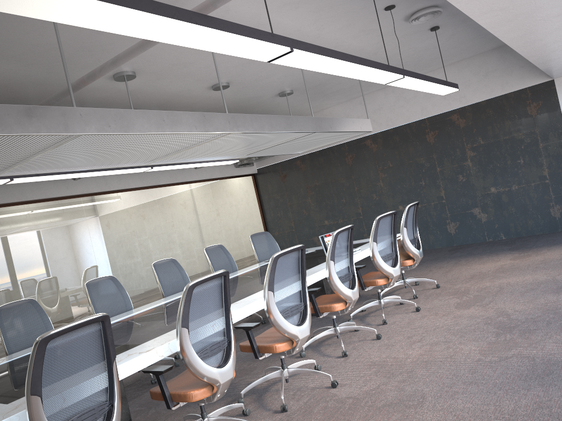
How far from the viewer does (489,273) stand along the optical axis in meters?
6.45

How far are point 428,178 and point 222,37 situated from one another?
7590 millimetres

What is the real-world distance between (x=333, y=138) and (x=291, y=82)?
1153 mm

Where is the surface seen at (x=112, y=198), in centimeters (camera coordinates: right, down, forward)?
(-299, -21, 864)

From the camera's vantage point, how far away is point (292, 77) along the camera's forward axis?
734cm

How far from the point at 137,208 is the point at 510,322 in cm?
670

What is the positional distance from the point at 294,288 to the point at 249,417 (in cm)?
103

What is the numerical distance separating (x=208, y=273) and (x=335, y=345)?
18.5ft

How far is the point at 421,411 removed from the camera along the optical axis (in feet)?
10.2

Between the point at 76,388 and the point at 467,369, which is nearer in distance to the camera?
the point at 76,388

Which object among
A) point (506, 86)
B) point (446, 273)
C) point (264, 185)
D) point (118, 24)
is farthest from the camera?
point (264, 185)

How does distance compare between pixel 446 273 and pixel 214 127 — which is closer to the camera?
pixel 214 127

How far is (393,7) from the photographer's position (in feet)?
17.5

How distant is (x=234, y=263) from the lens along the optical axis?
7.17 m

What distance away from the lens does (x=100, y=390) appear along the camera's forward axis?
2.59 metres

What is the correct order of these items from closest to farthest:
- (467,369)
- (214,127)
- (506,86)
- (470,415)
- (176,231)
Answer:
1. (470,415)
2. (467,369)
3. (214,127)
4. (506,86)
5. (176,231)

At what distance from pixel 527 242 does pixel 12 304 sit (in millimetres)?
7457

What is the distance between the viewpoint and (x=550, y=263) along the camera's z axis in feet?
20.4

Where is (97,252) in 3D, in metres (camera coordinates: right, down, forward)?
(-3.09, 0.71, 8.20)

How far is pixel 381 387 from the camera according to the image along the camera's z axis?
3.63m

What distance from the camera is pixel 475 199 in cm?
908

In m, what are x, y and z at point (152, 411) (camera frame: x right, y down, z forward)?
(-1.12, 1.75, 4.23)

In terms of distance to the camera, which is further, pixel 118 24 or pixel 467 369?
pixel 467 369
